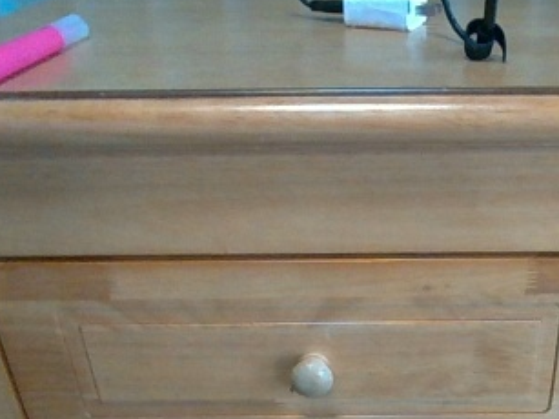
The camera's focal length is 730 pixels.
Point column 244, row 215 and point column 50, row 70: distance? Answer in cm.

about 13.1 centimeters

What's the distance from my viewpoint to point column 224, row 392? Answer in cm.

about 45.0 centimeters

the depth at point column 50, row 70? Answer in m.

about 0.417 meters

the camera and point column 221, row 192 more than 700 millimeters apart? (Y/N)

N

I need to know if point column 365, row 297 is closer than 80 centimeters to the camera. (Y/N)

Y

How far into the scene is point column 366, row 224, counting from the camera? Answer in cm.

about 38.6 centimeters

